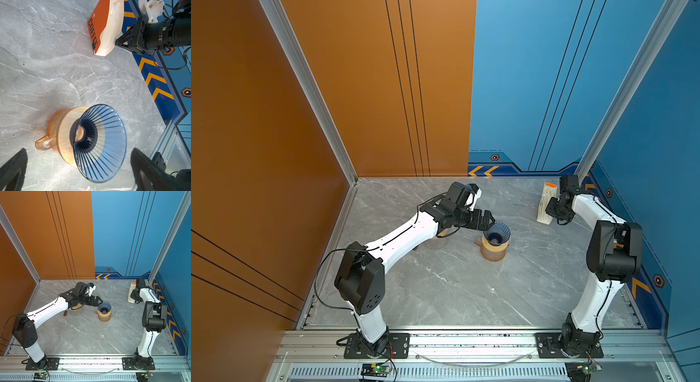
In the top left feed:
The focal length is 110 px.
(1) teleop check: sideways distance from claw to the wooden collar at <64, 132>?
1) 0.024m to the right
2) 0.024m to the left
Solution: 2
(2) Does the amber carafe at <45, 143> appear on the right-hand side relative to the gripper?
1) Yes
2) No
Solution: 2
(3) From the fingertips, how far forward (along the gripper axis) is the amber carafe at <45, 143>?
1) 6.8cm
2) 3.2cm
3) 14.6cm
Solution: 1
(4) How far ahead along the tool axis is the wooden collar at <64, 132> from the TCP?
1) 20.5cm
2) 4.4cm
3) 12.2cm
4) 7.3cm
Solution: 4
